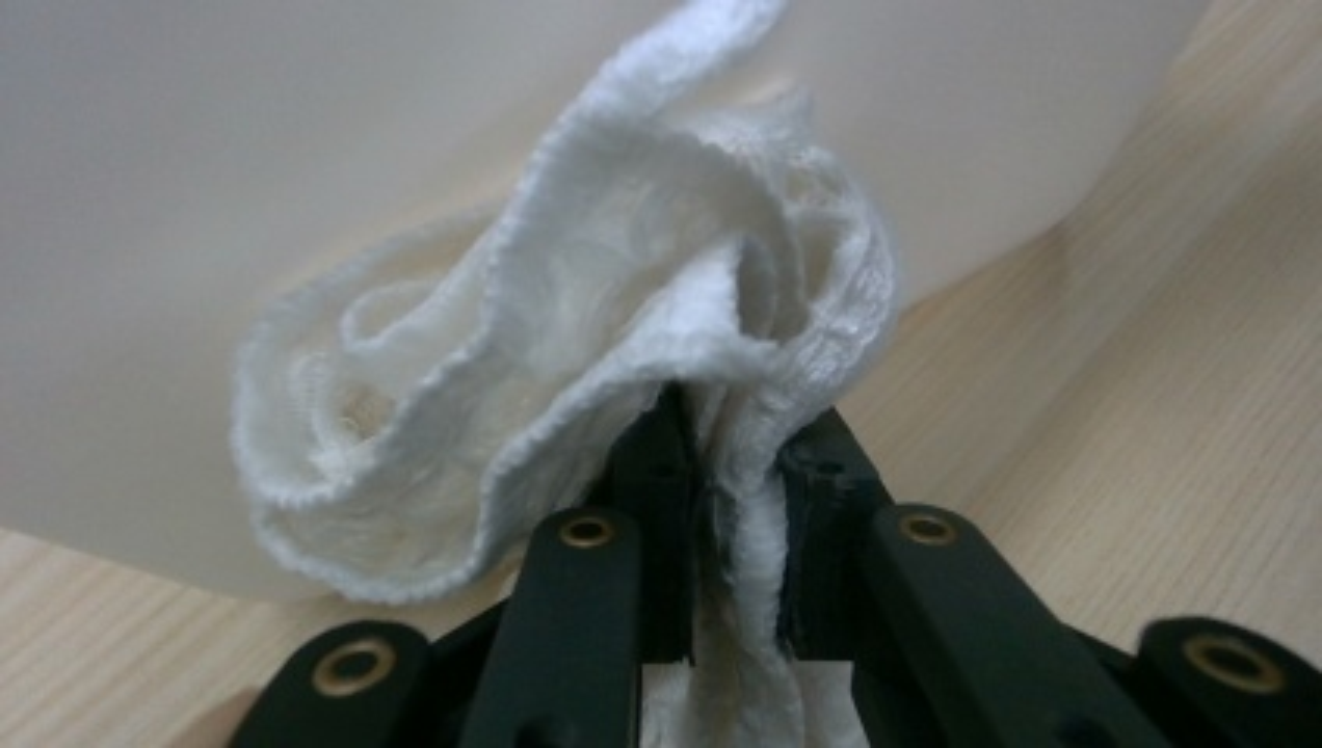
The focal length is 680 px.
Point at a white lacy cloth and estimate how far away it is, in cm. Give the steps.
Location: (681, 260)
Endpoints: (253, 335), (846, 383)
Span in pixels = √((846 − 253)² + (383 − 335)²) = 595 px
Physical span ≈ 7.2 cm
Depth = focal length × physical span ÷ span in pixels = 680 × 7.2 ÷ 595 = 8.2 cm
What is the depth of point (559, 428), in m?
0.083
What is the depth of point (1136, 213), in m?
0.184
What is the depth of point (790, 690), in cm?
8.5
